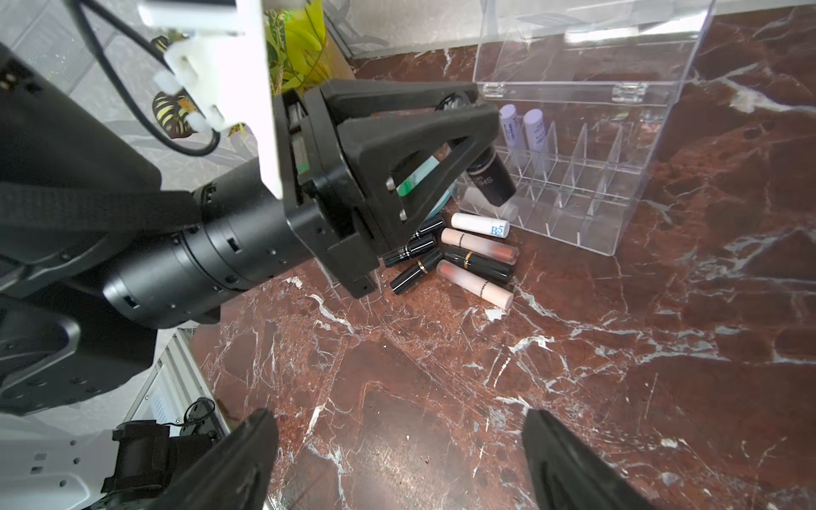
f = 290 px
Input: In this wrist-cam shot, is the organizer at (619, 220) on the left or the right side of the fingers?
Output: right
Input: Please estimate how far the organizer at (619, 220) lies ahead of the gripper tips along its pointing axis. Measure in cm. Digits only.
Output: 20.8
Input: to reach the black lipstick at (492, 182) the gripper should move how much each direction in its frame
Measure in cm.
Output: right: 5.6, up: 4.7, forward: 11.5
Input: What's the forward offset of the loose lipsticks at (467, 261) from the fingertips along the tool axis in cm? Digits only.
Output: 23.3
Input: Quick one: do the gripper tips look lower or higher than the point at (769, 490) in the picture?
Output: higher
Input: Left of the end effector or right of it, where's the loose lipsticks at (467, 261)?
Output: right
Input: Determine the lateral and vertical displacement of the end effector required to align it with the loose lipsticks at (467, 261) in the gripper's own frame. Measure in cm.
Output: right: 7.8, down: 6.5
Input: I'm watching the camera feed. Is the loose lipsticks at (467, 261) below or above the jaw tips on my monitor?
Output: above
